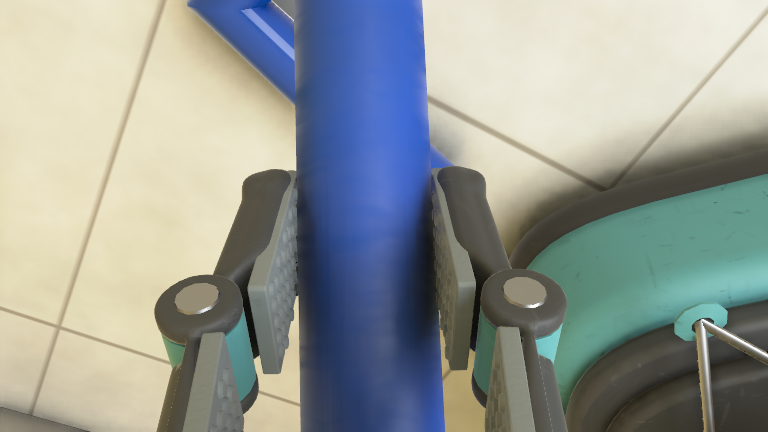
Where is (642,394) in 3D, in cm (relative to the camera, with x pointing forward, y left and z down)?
(35.6, -16.0, 11.0)

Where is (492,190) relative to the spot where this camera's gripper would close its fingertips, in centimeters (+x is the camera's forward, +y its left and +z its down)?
(33.0, -9.2, -2.7)

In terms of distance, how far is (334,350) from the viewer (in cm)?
12.3

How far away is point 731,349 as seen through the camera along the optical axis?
1.113ft

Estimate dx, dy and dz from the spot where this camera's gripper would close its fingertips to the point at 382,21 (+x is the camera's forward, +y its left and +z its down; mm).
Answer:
(-2, -4, -52)

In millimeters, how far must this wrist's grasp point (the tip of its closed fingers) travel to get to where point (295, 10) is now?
61

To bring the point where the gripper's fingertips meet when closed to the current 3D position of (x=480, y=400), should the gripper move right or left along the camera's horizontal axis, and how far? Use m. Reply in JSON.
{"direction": "right", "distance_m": 0.023}

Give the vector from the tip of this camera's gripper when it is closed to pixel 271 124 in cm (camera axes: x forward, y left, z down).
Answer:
(29.5, 8.0, -7.5)

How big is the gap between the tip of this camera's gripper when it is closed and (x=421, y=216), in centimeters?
1.5

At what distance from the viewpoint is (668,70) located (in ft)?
1.35

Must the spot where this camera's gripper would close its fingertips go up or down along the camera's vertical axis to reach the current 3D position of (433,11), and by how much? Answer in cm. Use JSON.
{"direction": "up", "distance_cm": 14.4}

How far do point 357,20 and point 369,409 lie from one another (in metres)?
0.09

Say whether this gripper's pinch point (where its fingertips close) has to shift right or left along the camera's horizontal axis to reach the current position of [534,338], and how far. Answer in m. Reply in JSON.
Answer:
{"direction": "right", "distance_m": 0.029}

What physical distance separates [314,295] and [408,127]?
0.04 m

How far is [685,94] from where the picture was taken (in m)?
0.42

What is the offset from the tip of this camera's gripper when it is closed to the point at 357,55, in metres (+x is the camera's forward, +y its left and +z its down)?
(-0.005, 0.002, -0.043)

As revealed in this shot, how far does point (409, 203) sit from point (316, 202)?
0.02 metres

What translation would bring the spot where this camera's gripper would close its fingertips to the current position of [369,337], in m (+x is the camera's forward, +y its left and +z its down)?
(-0.015, -0.001, 0.019)

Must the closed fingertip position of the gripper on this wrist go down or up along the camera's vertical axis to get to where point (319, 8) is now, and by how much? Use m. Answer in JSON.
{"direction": "up", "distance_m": 0.055}

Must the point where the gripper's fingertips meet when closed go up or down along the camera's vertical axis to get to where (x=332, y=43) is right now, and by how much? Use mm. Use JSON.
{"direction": "up", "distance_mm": 46}
